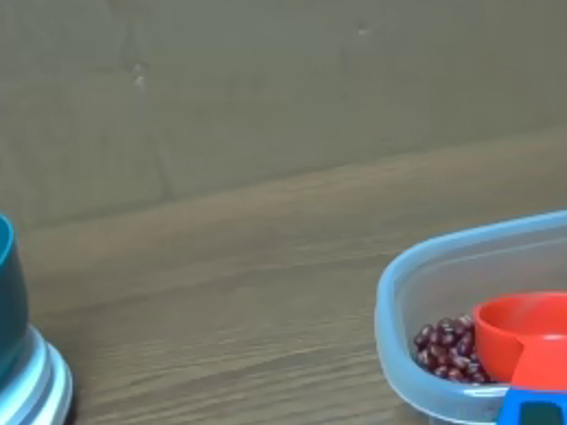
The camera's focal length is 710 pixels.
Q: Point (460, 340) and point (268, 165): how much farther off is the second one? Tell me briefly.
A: Estimated 30.4 centimetres.
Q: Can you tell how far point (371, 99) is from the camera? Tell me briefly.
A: 60.1 centimetres or so.
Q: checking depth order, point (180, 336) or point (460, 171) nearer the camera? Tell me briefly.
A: Point (180, 336), I think.
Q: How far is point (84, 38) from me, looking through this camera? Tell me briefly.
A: 59.3 centimetres from the camera.
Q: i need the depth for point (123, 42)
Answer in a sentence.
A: I'd say 59.3 centimetres.
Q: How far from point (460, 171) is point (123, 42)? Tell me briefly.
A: approx 29.5 centimetres
